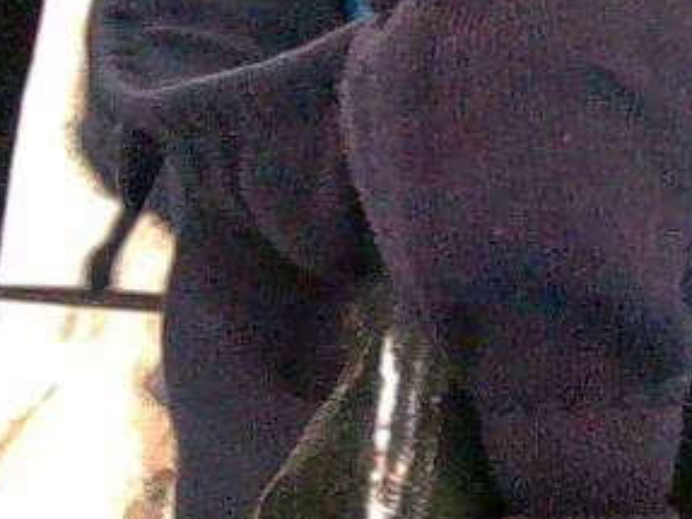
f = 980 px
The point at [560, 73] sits 6.0 centimetres from the camera.
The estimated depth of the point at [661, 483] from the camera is 6.0 centimetres.
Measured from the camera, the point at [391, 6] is 6.7 centimetres away.
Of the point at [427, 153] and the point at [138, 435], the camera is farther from the point at [138, 435].
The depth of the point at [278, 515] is 6.4 centimetres.
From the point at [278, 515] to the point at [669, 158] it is 3.4 centimetres.
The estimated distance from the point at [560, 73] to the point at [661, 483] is 2.6 centimetres.
